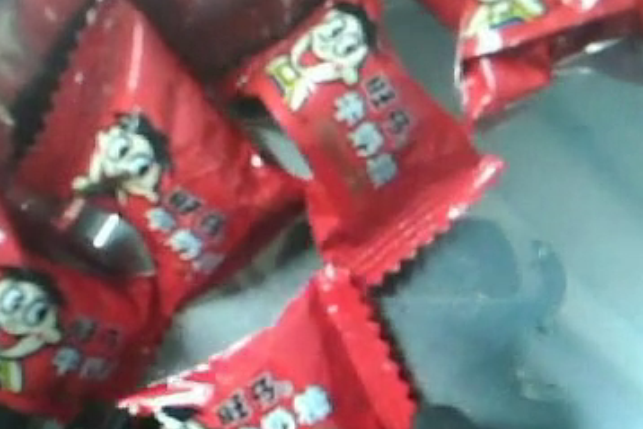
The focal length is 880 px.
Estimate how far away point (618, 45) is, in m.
0.116
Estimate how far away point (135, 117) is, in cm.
11.3
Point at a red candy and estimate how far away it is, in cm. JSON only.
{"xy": [397, 169], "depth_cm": 11.8}
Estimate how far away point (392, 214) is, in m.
0.121
